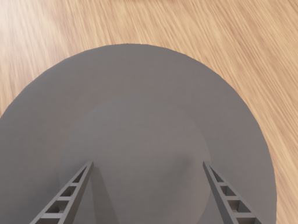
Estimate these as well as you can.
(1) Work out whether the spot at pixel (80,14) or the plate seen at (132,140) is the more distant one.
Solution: The spot at pixel (80,14)
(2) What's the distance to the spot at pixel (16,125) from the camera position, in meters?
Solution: 0.130 m
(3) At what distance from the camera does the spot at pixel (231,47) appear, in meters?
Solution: 0.204 m
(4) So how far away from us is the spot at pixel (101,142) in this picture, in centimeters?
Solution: 14.6 cm
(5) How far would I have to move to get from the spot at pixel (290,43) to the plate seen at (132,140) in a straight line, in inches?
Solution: 9.5 in
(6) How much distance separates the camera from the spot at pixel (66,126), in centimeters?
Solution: 14.4 cm
